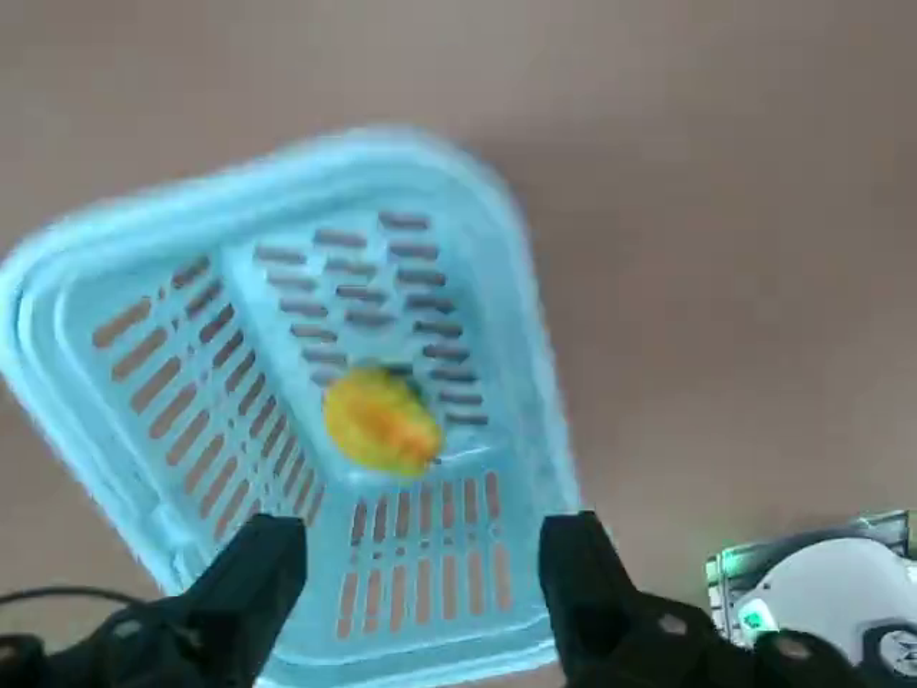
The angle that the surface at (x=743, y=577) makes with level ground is 4°.
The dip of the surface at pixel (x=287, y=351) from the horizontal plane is 11°.
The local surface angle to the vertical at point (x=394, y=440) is 77°.
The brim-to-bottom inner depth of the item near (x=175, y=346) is 0.179 m.
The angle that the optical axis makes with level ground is 63°.
